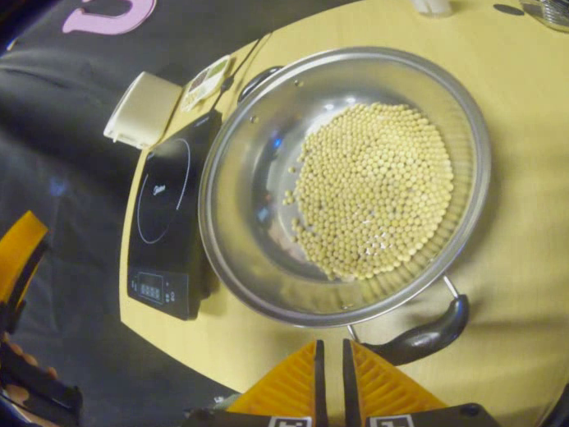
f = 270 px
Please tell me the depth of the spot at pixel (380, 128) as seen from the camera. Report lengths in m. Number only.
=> 0.251
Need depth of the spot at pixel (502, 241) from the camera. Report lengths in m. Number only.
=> 0.159
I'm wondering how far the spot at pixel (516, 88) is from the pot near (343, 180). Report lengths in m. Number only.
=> 0.235
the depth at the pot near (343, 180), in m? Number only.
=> 0.267
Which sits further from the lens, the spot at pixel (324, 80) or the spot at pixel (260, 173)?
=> spot at pixel (260, 173)
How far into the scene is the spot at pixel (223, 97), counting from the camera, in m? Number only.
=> 0.503
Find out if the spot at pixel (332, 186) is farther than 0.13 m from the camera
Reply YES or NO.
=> YES
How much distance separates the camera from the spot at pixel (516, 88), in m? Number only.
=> 0.168
